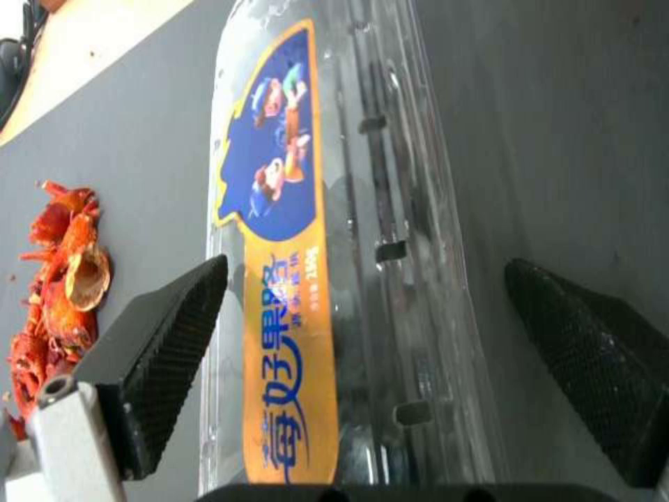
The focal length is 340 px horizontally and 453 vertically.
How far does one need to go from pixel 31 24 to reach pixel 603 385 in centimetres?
72.3

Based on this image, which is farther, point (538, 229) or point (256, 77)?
point (256, 77)

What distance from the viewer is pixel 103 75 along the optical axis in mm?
356

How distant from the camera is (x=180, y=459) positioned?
179 millimetres

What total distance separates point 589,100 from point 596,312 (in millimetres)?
76

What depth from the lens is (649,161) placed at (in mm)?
112

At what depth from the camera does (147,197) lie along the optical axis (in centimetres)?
25.5

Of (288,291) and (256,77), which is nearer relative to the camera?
(288,291)

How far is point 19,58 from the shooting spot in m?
0.487

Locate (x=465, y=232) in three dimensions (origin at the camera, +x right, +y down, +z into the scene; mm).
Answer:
(52, -7, 136)

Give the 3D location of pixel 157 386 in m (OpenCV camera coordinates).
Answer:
(-0.042, 0.023, 0.078)

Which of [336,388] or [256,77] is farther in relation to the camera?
[256,77]

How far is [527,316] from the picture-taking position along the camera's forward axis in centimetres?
10.8

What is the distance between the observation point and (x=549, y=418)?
0.110m

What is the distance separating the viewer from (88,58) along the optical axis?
389 millimetres

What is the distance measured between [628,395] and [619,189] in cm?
6.7

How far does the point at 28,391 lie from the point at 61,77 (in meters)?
0.321
